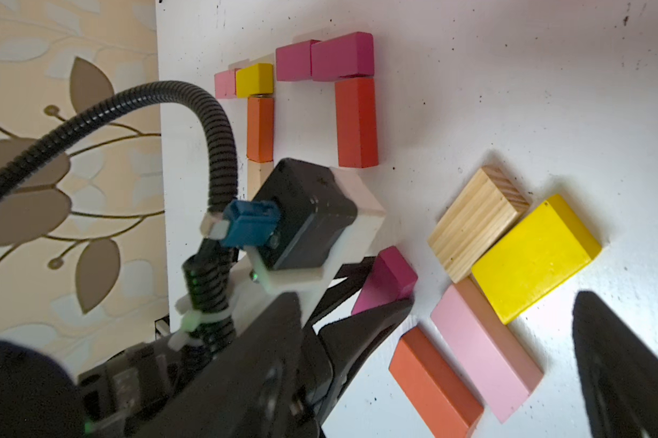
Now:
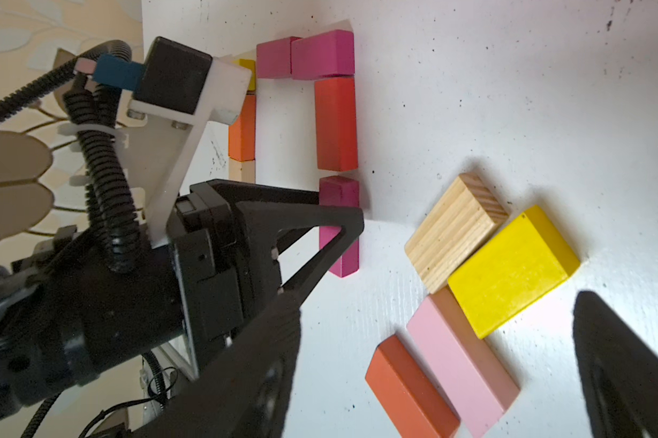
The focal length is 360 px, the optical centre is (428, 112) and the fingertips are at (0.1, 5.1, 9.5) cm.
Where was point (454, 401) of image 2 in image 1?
[479, 387]
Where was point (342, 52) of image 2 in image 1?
[363, 53]
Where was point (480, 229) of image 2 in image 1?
[503, 219]
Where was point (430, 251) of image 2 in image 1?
[453, 242]
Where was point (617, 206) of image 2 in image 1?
[636, 192]
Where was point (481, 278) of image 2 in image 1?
[505, 266]
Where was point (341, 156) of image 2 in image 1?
[361, 154]
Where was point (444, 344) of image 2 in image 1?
[468, 332]
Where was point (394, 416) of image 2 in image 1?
[418, 405]
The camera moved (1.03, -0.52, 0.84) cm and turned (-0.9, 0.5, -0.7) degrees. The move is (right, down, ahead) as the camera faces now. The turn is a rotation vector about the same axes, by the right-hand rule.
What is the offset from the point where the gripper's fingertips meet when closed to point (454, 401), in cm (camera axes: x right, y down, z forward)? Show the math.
Same point in image 1: (479, 387)
Lens distortion: small
Without the rotation = (479, 387) rotated by (0.9, -0.5, 0.7) degrees = (472, 378)
Shift in y = 378 - 401 = -23 px
Pixels from centre = 378 - 112 = 266 px
Depth = (focal length * move down - pixels from centre * move ahead) / shift = (360 * (-0.52) - 266 * 0.84) / (-23) = (-187.2 - 223.44) / (-23) = -410.64 / (-23) = 17.9 cm
Right of the camera ≈ 1.3 cm
Down from the camera ≈ 13.4 cm
From the fingertips = (right, down, depth) - fingertips = (1.3, 13.4, 17.9) - (0.1, 5.1, 9.5) = (1.2, 8.3, 8.4) cm
Is that point where the fingertips would close? no
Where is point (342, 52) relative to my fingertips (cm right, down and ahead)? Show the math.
Same point in image 1: (363, 53)
Lens distortion: small
Without the rotation = (363, 53) rotated by (0.9, -0.5, 0.7) degrees = (360, 46)
Shift in x = 360 - 342 = 18 px
Pixels from centre = 360 - 428 = -68 px
Depth = (focal length * move right - pixels from centre * move ahead) / shift = (360 * 1.03 - (-68) * 0.84) / 18 = (370.8 - (-57.12)) / 18 = 427.92 / 18 = 23.8 cm
Right of the camera ≈ -5.7 cm
Down from the camera ≈ -3.7 cm
From the fingertips = (right, down, depth) - fingertips = (-5.7, -3.7, 23.8) - (0.1, 5.1, 9.5) = (-5.8, -8.8, 14.3) cm
Is that point where the fingertips would close? no
